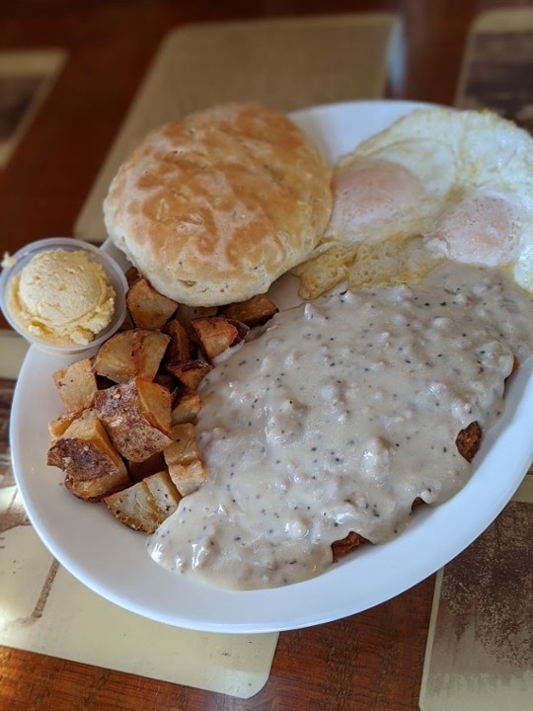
camera depth of the egg yolk at (x=374, y=200) (centimeters) = 51.2
camera depth of the point at (x=131, y=321) (centimeters) = 49.6
camera depth of the golden brown biscuit (centimeters) = 49.4
camera depth of the diced fried potato at (x=88, y=458) (centimeters) = 44.0
camera depth of the point at (x=413, y=59) (centimeters) = 64.3
